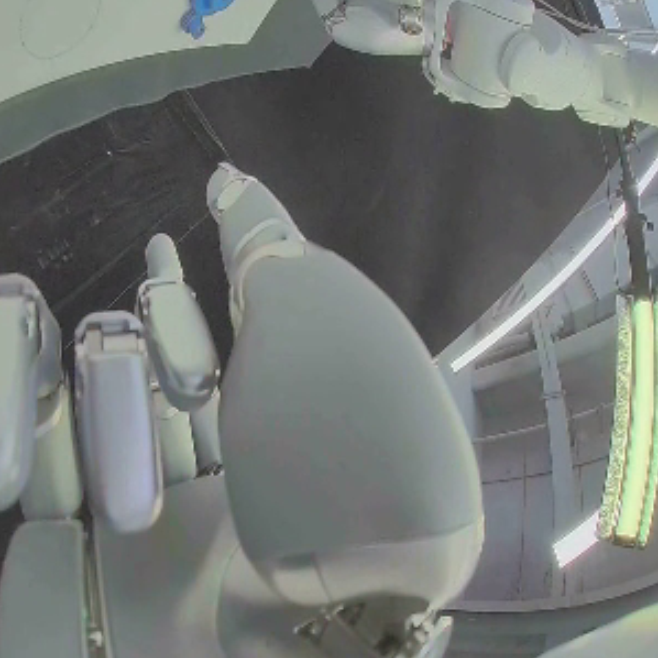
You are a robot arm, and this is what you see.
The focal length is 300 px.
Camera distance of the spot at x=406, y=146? Somewhere near 0.942 metres.
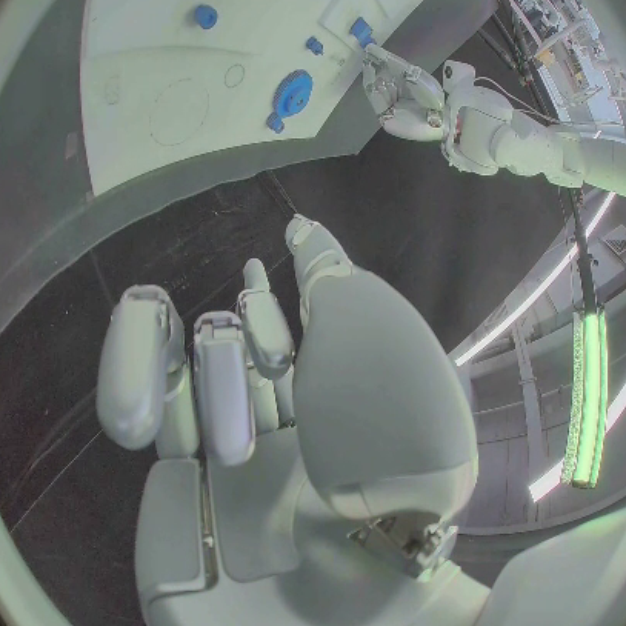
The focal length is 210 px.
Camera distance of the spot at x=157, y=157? Somewhere near 0.157 metres.
